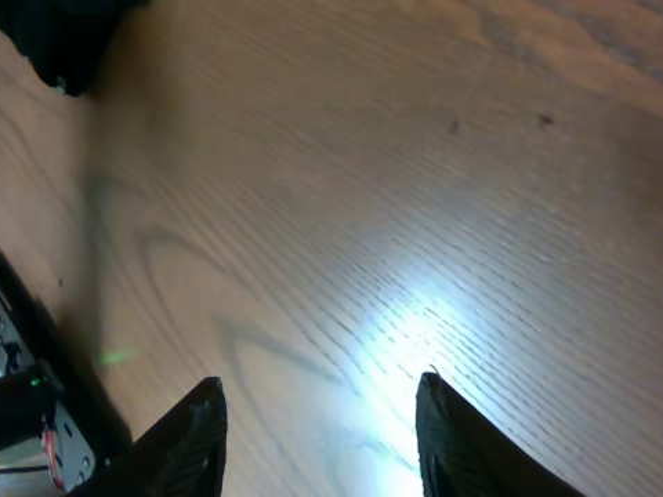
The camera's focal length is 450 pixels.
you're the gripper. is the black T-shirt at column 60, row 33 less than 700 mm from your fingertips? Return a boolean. True
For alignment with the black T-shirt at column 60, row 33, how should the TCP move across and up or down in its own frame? Left: 195 mm and up: 78 mm
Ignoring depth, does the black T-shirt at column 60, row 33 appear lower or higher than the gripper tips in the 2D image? Higher
